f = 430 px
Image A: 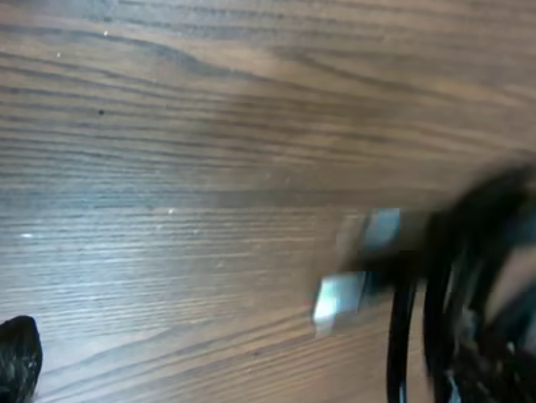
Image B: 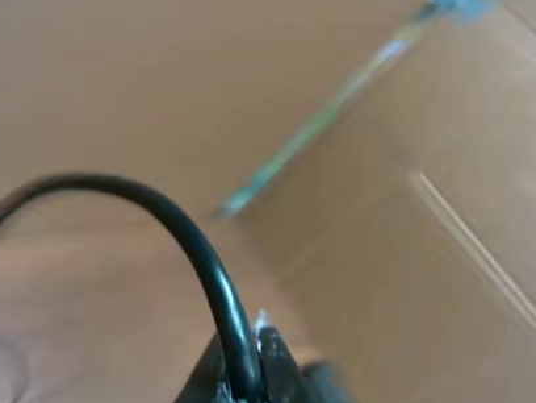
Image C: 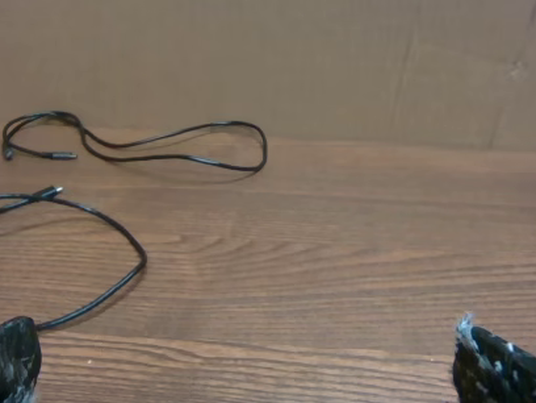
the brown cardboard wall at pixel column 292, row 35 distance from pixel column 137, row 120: 0.25 meters
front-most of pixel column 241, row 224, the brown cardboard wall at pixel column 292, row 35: Pixel column 241, row 224
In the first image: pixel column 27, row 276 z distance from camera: 0.20 meters
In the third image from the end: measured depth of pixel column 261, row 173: 0.22 meters
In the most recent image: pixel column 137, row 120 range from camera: 0.61 meters
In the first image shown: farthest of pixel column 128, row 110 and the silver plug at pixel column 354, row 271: The silver plug at pixel column 354, row 271
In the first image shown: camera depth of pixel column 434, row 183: 0.28 meters
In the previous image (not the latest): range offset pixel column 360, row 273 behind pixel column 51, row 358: 0.33 meters
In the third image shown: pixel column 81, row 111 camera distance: 0.61 meters
